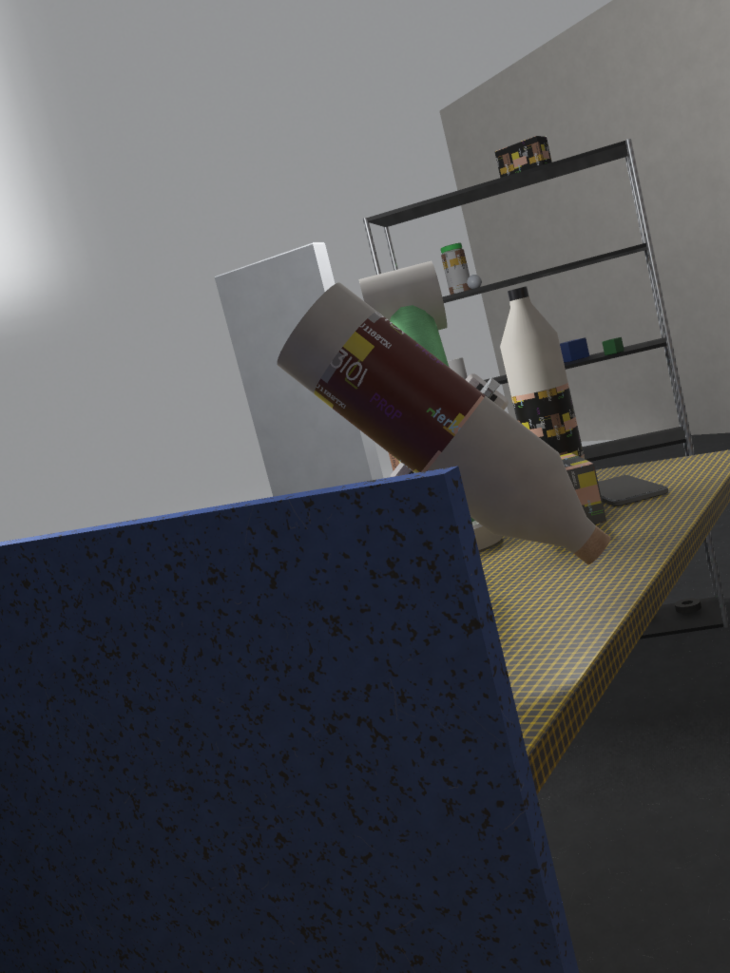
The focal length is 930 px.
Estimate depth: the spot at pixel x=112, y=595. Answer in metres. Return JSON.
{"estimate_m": 0.69}
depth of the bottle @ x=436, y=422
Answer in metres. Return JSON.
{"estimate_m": 0.74}
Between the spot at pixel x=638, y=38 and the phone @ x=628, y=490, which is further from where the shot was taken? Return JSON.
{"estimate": "spot at pixel x=638, y=38"}
